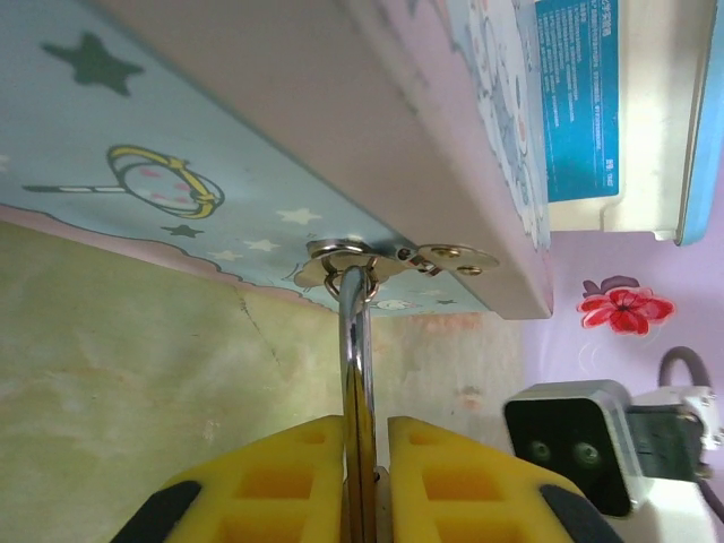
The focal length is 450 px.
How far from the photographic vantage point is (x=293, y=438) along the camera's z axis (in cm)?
7.9

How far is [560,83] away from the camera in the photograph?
1.097ft

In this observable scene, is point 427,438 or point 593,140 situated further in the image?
point 593,140

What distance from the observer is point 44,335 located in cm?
7.7

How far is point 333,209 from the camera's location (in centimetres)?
6.7

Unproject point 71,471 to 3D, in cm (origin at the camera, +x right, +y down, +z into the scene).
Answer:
(-5.2, 3.6, 7.9)

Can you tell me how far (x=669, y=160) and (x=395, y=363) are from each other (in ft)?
0.970

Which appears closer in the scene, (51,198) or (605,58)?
(51,198)

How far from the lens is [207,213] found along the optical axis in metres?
0.071

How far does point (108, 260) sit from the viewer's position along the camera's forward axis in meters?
0.088

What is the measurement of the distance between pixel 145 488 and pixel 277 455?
39 millimetres

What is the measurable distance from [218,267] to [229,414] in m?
0.040

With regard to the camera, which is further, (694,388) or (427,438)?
(694,388)

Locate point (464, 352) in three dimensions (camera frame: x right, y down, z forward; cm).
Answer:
(7.7, 6.1, 33.3)

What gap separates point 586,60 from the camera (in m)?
0.316

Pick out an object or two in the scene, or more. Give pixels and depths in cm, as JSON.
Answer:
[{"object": "hasp", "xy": [455, 252], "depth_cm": 7.9}, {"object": "table", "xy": [113, 373], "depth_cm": 8.8}, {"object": "tin", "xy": [225, 147], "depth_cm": 5.2}, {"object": "shackle", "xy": [358, 361], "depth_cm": 7.7}]

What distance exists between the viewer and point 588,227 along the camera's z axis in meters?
0.436
